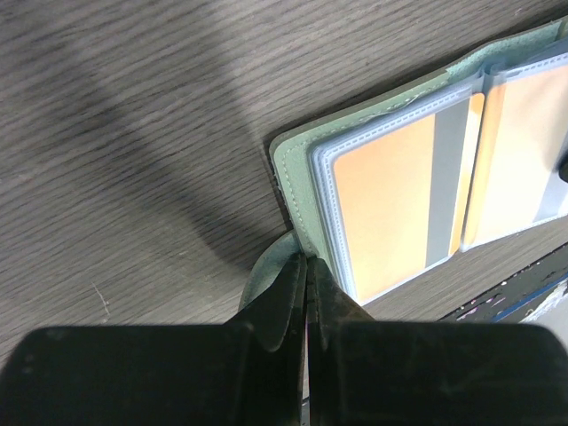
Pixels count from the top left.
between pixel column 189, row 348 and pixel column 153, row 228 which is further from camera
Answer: pixel column 153, row 228
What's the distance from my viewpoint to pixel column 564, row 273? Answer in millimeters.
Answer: 310 mm
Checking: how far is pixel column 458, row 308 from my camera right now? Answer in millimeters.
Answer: 265 mm
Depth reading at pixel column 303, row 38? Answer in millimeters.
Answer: 94 mm
